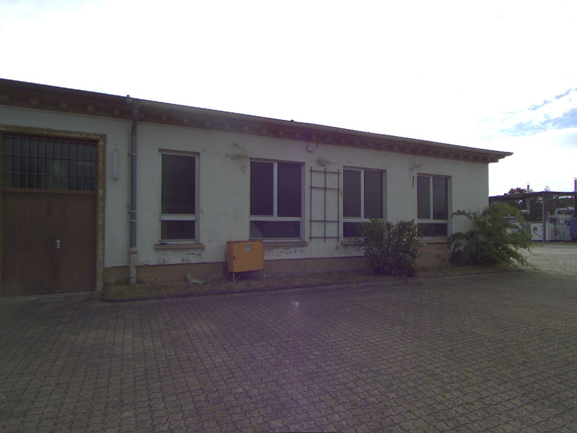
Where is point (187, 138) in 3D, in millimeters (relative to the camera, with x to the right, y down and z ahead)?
(-2494, -1863, 8961)

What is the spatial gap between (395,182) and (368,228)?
257cm

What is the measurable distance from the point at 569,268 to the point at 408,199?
6.15 m

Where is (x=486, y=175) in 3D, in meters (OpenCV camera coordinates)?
(7.71, -1.53, 13.49)

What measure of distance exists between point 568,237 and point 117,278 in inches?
2165

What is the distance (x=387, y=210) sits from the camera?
452 inches

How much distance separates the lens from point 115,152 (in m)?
8.29

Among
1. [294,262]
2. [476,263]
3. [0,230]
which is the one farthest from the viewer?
[476,263]

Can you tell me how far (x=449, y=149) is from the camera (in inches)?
484

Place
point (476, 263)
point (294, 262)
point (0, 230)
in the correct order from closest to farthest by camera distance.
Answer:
1. point (0, 230)
2. point (294, 262)
3. point (476, 263)

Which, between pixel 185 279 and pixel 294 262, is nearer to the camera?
pixel 185 279

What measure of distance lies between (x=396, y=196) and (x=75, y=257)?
9178 mm

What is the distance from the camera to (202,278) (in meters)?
8.77

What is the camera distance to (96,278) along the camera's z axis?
8.05m

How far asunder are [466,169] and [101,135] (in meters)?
11.9

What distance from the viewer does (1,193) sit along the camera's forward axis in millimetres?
7517

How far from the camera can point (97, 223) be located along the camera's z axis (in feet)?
26.6

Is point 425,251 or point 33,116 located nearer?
point 33,116

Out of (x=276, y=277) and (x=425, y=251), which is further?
(x=425, y=251)

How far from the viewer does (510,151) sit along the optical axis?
13194 millimetres

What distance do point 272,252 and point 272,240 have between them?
310 mm

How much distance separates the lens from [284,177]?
1684cm

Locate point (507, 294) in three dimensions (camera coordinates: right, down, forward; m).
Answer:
(4.68, 1.60, 7.38)
